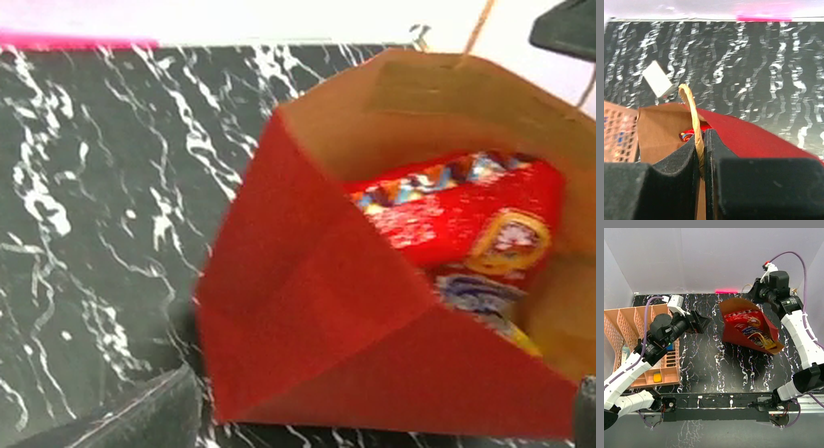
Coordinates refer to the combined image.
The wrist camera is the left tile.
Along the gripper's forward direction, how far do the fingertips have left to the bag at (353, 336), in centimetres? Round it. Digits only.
11

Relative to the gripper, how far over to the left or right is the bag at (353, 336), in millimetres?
17 left

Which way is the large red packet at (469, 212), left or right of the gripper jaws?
right

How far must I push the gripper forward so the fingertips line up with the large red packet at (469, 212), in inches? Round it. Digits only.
8

